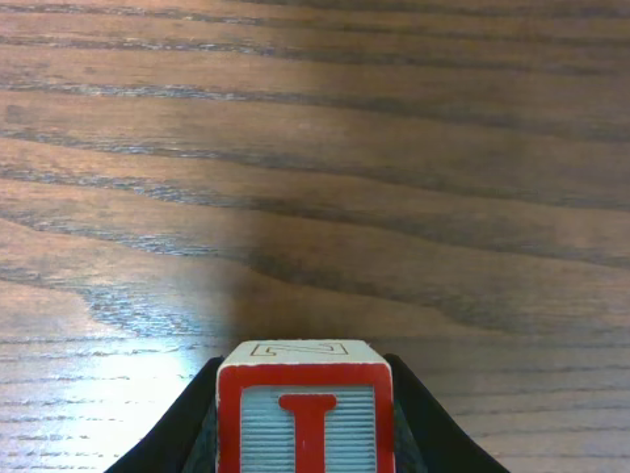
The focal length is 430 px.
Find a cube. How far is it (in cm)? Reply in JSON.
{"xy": [306, 414], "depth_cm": 7.1}
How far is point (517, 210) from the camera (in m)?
0.11
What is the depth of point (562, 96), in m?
0.11
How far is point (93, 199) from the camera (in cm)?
11.0
